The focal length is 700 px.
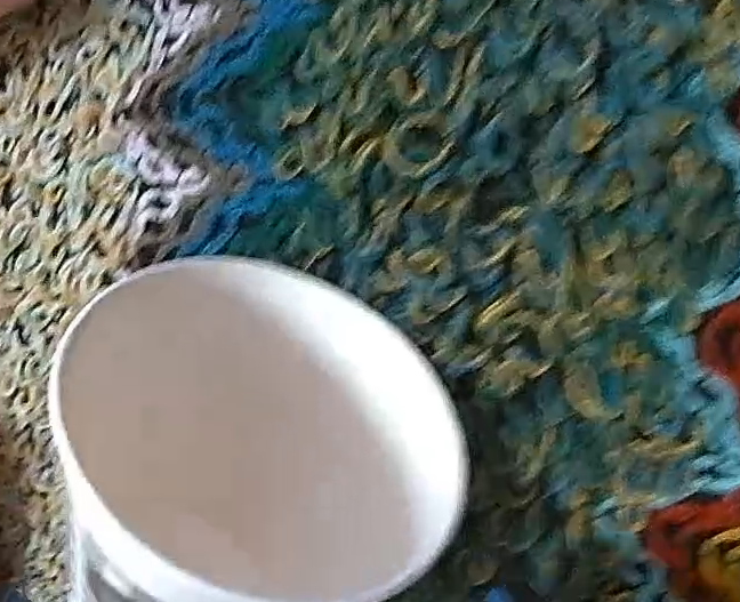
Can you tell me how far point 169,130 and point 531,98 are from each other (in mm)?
84

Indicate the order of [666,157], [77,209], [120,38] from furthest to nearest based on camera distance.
[77,209] → [120,38] → [666,157]

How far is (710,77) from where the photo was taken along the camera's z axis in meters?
0.107

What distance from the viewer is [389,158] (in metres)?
0.136

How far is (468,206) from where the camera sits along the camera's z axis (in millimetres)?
132

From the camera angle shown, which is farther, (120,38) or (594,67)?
(120,38)

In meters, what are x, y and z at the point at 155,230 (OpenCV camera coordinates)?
(-0.052, -0.018, 0.166)

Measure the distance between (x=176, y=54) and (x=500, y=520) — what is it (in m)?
0.126

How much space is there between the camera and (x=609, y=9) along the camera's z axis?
0.111 meters

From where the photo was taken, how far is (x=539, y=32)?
0.385 ft

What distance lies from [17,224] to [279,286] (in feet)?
0.331

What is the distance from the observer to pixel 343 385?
133mm

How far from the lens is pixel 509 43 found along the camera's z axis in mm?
121

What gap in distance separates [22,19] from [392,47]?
0.367 ft

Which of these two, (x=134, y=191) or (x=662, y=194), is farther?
(x=134, y=191)

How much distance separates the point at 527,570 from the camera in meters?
0.142

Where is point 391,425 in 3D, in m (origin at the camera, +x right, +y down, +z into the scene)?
(0.004, 0.023, 0.131)

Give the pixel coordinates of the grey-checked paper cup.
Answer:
(240, 468)
